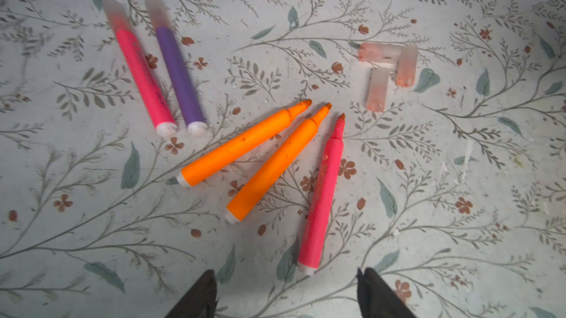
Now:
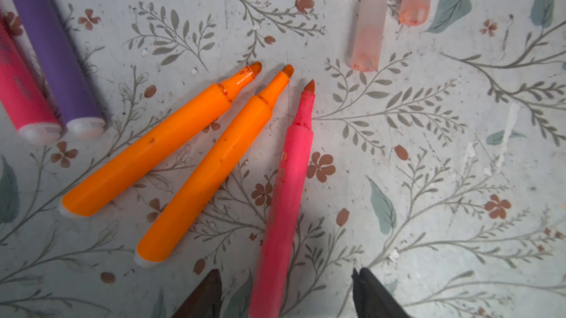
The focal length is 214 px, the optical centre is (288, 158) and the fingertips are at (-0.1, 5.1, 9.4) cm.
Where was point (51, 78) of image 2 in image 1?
[180, 95]
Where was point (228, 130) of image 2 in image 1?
[291, 137]
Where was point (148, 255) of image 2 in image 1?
[235, 213]
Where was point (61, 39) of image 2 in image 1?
[184, 73]
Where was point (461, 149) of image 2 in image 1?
[438, 165]
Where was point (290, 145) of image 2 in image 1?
[330, 151]
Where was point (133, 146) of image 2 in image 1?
[230, 142]
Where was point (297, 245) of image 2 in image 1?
[330, 220]
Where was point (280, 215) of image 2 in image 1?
[321, 197]
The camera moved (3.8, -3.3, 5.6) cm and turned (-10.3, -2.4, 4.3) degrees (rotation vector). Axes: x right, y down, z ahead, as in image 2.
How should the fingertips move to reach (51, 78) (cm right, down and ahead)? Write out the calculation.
In image 1: (180, 95)
Lens distortion: small
Without the rotation = (180, 95) rotated by (10.3, 2.4, -4.3) degrees = (178, 61)
Disparity in x = 178 - 51 = 127 px
Pixels from centre = 178 - 288 = -110 px
Depth = (focal length * move right - pixels from centre * move ahead) / disparity = (214 * 3.8 - (-110) * 5.6) / 127 = (813.2 - (-616)) / 127 = 1429.2 / 127 = 11.3 cm
Right of the camera ~ -12.6 cm
Down from the camera ~ -4.0 cm
Offset = (right, down, depth) - fingertips = (-12.6, -4.0, 11.3) - (-0.1, 5.1, 9.4) = (-12.5, -9.1, 1.9) cm
Between the fingers? no
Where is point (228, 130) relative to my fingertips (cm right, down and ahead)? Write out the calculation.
In image 1: (291, 137)
Lens distortion: small
Without the rotation = (291, 137) rotated by (10.3, 2.4, -4.3) degrees = (297, 96)
Disparity in x = 297 - 228 = 69 px
Pixels from centre = 297 - 288 = 9 px
Depth = (focal length * move right - pixels from centre * move ahead) / disparity = (214 * 3.8 - 9 * 5.6) / 69 = (813.2 - 50.4) / 69 = 762.8 / 69 = 11.1 cm
Right of the camera = (x - centre x) * depth / focal length = (228 - 288) * 11.1 / 214 = -3.1 cm
Down from the camera = (y - centre y) * depth / focal length = (130 - 158) * 11.1 / 214 = -1.5 cm
Offset = (right, down, depth) - fingertips = (-3.1, -1.5, 11.1) - (-0.1, 5.1, 9.4) = (-3.0, -6.6, 1.7) cm
Between the fingers? no
